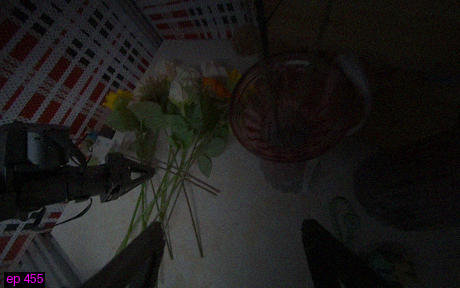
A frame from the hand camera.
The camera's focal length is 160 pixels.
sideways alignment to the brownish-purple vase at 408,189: 0.184 m to the right
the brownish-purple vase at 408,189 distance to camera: 0.168 m
